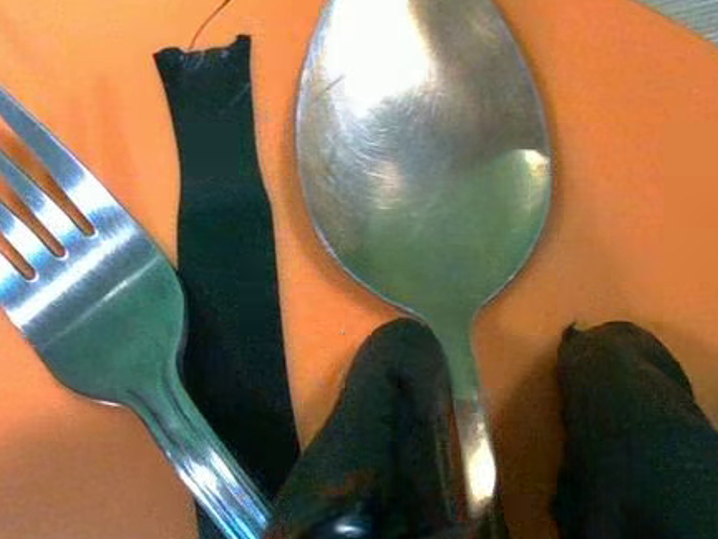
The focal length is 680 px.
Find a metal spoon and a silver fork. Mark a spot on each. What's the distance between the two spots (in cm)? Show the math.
Metal spoon: pixel (423, 150), depth ≈ 10.6 cm
Silver fork: pixel (98, 304), depth ≈ 10.2 cm
Difference across the image ≈ 5.5 cm
Depth difference = 10.6 − 10.2 = 0.4 cm
Straight-line distance = √(difference across the image² + depth difference²) = √(5.5² + 0.4²) = 5.5 cm
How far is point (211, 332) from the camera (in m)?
0.10
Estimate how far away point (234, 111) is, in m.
0.11
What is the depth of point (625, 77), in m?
0.11
